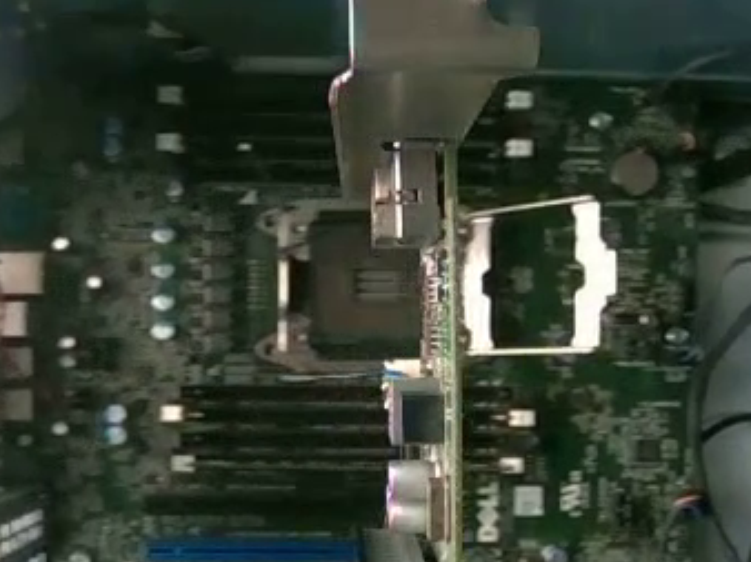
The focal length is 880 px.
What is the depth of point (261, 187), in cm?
38.2
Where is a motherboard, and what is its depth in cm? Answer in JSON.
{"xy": [212, 343], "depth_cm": 37.7}
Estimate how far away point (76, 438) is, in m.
0.38
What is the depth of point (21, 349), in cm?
36.6
